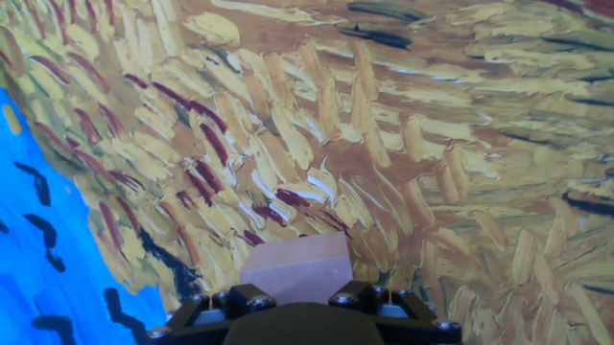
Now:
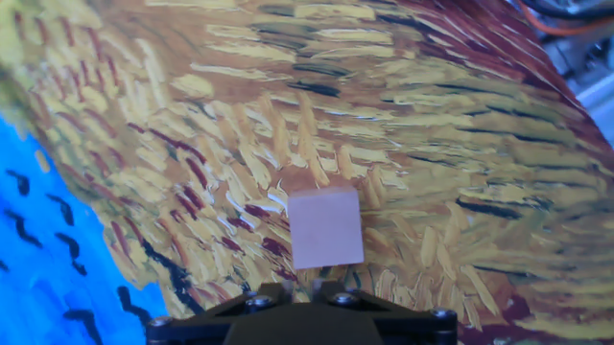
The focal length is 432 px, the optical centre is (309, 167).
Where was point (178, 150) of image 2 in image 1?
[191, 113]
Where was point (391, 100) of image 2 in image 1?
[481, 56]
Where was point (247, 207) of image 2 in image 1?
[279, 192]
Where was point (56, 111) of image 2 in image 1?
[31, 54]
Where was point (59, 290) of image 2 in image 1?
[27, 291]
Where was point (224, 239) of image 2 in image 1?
[247, 233]
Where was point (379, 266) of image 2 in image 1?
[455, 281]
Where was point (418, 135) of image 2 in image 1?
[516, 105]
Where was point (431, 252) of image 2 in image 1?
[526, 265]
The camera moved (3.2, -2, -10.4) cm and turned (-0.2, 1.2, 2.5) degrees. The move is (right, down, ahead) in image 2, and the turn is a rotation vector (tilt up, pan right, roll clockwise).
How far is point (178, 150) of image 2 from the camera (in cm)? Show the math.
Same point in image 1: (191, 113)
Lens distortion: small
Corrected for the turn = (191, 113) rotated by (0.2, -1.2, -2.5) degrees = (179, 117)
Disparity in y = 117 - 150 = -33 px
Pixels from centre = 117 - 167 = -50 px
Depth = (focal length · move down - pixels from centre · move ahead) / disparity = (432 · (-2) - (-50) · (-10.4)) / (-33) = (-864 - 520) / (-33) = -1384 / (-33) = 41.9 cm
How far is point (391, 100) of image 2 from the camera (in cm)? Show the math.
Same point in image 1: (481, 56)
Lens distortion: small
Corrected for the turn = (481, 56) rotated by (0.2, -1.2, -2.5) degrees = (466, 48)
Disparity in x = 466 - 391 = 75 px
Pixels from centre = 466 - 309 = 157 px
Depth = (focal length · move right - pixels from centre · move ahead) / disparity = (432 · 3.2 - 157 · (-10.4)) / 75 = (1382.4 - (-1632.8)) / 75 = 3015.2 / 75 = 40.2 cm
